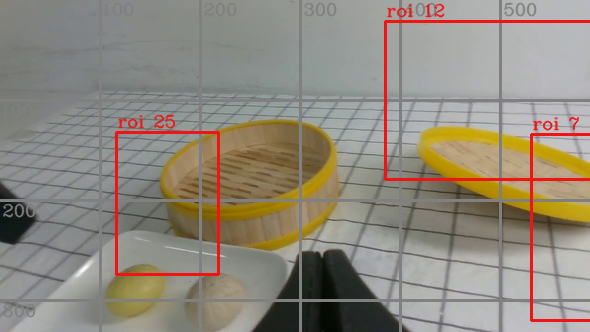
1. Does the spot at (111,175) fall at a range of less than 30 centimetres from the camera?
No
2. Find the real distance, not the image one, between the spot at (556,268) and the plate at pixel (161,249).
38.5 centimetres
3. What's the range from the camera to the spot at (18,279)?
45.0 centimetres
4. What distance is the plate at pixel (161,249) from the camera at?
45.0 centimetres
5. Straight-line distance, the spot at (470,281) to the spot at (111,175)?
50.5 centimetres
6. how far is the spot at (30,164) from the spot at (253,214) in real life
50.1 centimetres
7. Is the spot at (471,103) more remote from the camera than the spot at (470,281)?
Yes
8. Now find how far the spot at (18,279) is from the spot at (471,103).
66.6 centimetres
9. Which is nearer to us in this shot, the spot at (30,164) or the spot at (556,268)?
The spot at (556,268)
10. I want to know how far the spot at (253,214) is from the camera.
40.3 centimetres
